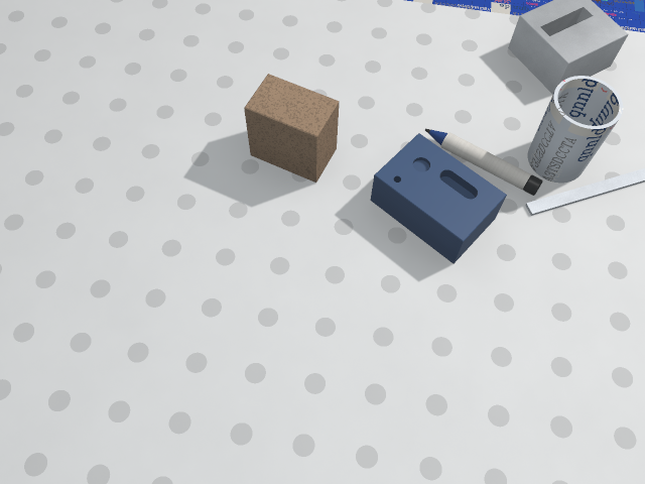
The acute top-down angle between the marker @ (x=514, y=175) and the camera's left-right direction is 34°.
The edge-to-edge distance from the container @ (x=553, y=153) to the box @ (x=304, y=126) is 174 mm.
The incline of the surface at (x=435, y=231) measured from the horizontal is 90°.
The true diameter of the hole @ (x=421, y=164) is 15 mm.
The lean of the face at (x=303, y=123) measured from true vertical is 90°.
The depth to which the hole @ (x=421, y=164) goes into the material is 4 mm.
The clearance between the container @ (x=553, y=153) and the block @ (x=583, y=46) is 50 mm.
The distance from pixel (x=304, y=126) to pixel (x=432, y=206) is 122 mm.
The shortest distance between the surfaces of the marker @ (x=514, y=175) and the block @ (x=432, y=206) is 25 mm.
